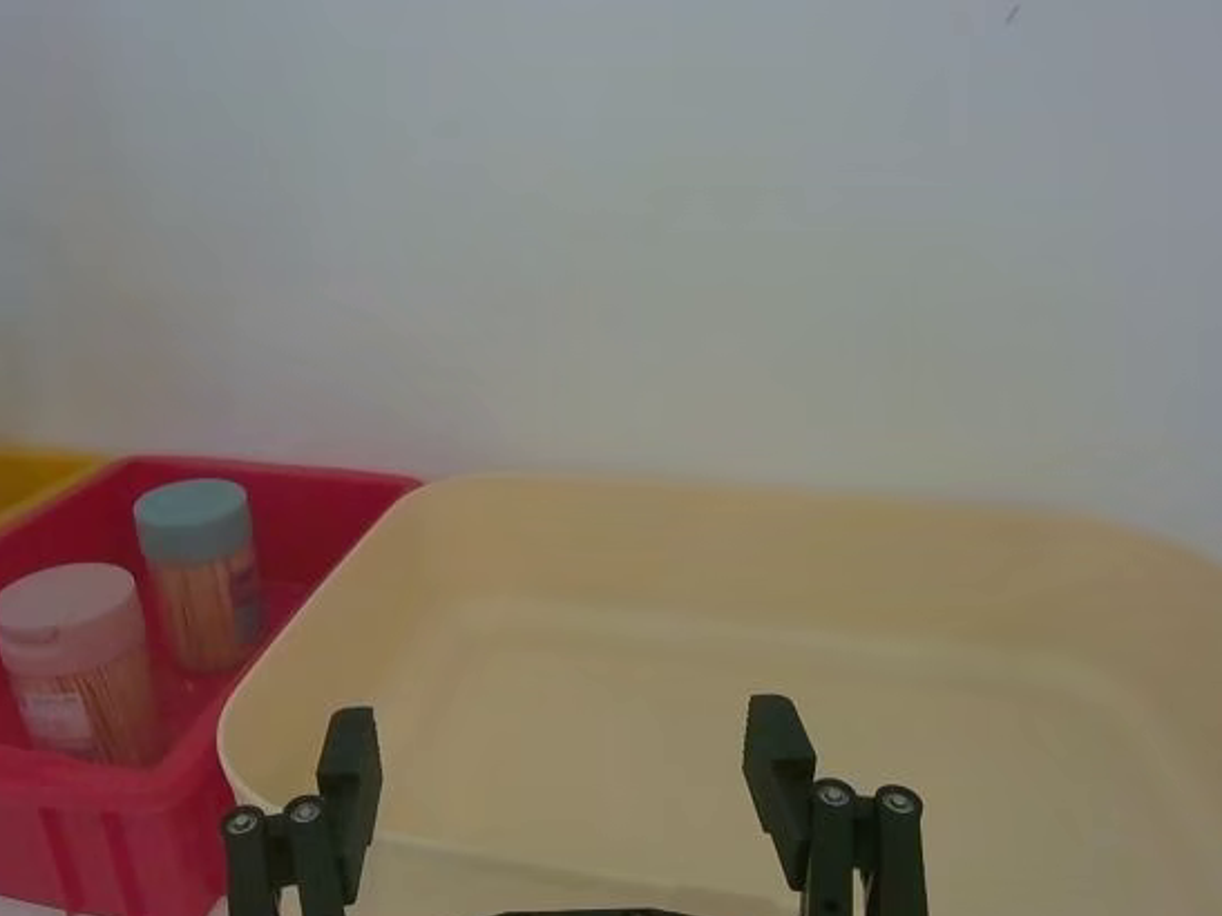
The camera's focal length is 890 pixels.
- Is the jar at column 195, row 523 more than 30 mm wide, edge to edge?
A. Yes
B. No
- A
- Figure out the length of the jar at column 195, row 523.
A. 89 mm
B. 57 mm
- A
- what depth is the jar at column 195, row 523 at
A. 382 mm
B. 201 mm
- A
